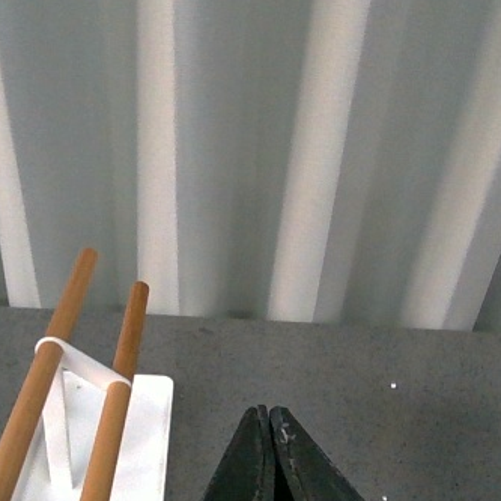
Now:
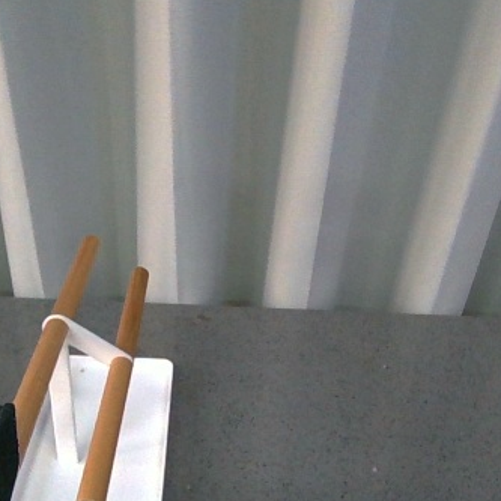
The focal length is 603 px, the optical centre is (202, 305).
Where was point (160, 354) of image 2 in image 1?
[160, 370]
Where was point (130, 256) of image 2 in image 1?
[130, 265]
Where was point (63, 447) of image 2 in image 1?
[57, 473]
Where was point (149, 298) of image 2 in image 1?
[150, 310]
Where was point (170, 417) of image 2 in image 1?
[170, 439]
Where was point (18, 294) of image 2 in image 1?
[13, 303]
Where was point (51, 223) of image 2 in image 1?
[48, 231]
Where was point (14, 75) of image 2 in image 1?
[10, 78]
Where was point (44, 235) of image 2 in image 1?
[40, 243]
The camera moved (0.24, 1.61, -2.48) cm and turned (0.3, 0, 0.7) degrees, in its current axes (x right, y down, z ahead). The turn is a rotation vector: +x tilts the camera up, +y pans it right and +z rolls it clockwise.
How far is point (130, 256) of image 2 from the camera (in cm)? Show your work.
Match in image 1: (130, 265)
Lens distortion: small
Without the rotation = (130, 265) rotated by (-0.3, 0, -0.7) degrees = (130, 269)
Parallax in y = 269 - 256 = 13 px
Pixels from centre = 269 - 305 = -36 px
Depth = (focal length * move down - pixels from centre * move ahead) / parallax = (603 * 1.61 - (-36) * (-2.48)) / 13 = (970.83 - 89.28) / 13 = 881.55 / 13 = 67.8 cm
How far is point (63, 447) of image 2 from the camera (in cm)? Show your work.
Match in image 1: (57, 473)
Lens distortion: small
Without the rotation = (57, 473) rotated by (-0.3, 0, -0.7) degrees = (59, 478)
Parallax in y = 478 - 447 = 31 px
Pixels from centre = 478 - 305 = 173 px
Depth = (focal length * move down - pixels from centre * move ahead) / parallax = (603 * 1.61 - 173 * (-2.48)) / 31 = (970.83 - (-429.04)) / 31 = 1399.87 / 31 = 45.2 cm
